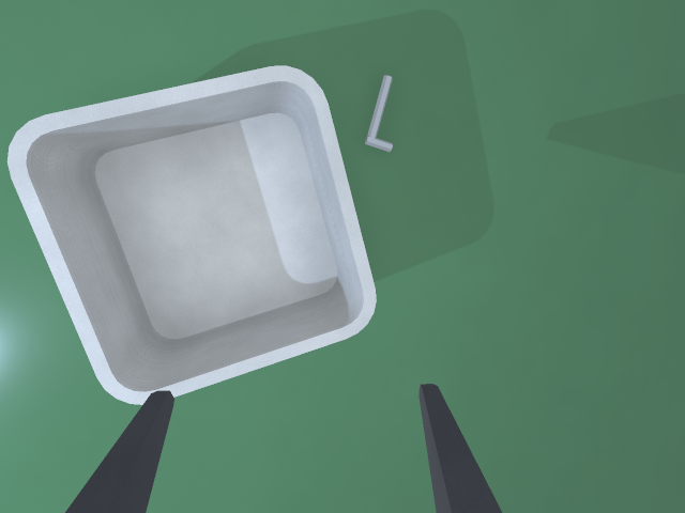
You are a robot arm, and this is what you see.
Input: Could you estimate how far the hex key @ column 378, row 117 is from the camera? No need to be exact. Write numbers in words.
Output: Twenty-seven centimetres.
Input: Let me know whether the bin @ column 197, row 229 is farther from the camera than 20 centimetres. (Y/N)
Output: Y.
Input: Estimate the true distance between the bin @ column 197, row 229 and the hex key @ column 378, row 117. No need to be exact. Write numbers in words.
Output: Fourteen centimetres.
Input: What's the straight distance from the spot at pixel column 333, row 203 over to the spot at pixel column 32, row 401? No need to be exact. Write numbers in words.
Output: Twenty-four centimetres.
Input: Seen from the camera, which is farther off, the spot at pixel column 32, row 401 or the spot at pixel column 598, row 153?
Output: The spot at pixel column 598, row 153.
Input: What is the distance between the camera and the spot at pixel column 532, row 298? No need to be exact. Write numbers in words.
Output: Thirty-three centimetres.
